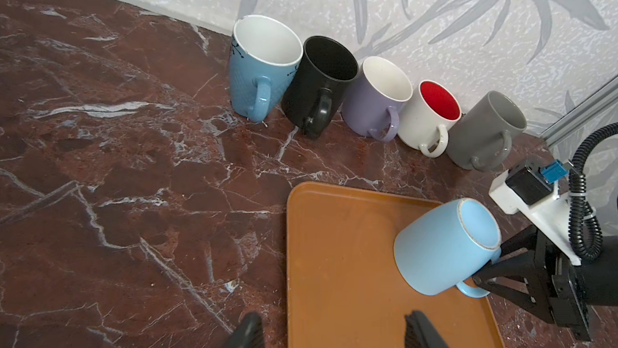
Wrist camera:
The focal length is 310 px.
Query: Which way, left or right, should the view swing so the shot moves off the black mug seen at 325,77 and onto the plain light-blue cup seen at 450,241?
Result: right
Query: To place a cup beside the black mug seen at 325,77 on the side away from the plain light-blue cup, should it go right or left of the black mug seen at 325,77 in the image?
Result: left
